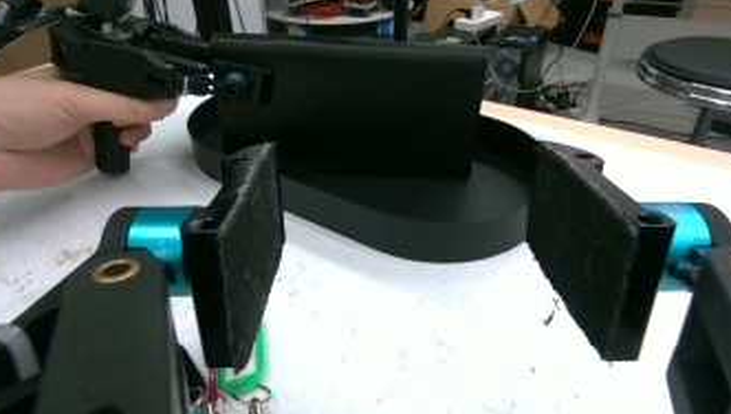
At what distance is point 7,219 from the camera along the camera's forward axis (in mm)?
331

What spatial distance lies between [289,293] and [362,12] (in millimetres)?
2935

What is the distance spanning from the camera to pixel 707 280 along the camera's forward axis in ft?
0.226

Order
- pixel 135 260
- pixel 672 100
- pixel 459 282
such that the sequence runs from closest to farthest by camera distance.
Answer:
pixel 135 260 < pixel 459 282 < pixel 672 100

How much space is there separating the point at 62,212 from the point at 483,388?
30.3 cm

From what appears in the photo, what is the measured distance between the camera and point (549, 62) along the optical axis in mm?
1878

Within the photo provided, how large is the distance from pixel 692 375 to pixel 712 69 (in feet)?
3.359

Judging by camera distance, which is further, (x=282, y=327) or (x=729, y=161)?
(x=729, y=161)

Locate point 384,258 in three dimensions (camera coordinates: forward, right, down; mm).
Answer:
(288, 11, 31)

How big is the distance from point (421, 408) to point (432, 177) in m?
0.190

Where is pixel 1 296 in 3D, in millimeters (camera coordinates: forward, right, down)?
(270, -206, 51)

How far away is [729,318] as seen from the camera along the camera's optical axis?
61 millimetres

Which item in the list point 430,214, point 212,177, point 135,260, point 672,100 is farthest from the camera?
point 672,100

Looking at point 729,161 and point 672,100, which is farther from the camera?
point 672,100

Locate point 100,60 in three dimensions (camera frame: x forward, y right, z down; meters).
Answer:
(0.287, -0.160, -0.088)

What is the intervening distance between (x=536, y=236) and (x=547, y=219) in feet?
0.035

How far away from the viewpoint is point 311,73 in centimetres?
32.2

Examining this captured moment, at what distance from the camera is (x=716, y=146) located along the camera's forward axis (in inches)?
65.69

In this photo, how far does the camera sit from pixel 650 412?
0.202 metres

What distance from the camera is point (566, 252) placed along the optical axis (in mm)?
97

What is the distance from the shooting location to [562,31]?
2.470 meters

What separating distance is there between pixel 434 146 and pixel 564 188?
0.805ft

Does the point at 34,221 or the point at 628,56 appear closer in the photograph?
the point at 34,221
